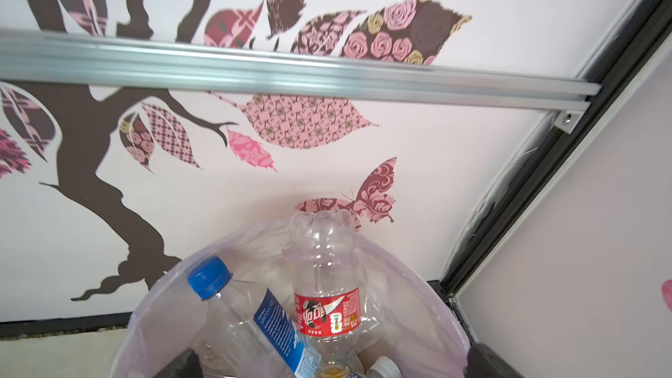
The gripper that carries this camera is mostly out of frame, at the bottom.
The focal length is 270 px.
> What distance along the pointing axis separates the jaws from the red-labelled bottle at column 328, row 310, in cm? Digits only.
11.0
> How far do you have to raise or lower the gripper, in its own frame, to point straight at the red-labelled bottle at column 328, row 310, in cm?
9.1 down
